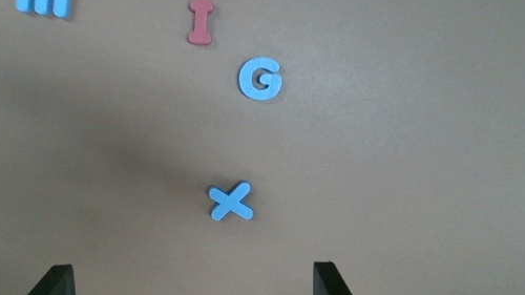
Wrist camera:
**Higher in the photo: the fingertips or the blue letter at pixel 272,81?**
the blue letter at pixel 272,81

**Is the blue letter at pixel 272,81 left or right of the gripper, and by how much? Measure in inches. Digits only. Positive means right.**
+1.9

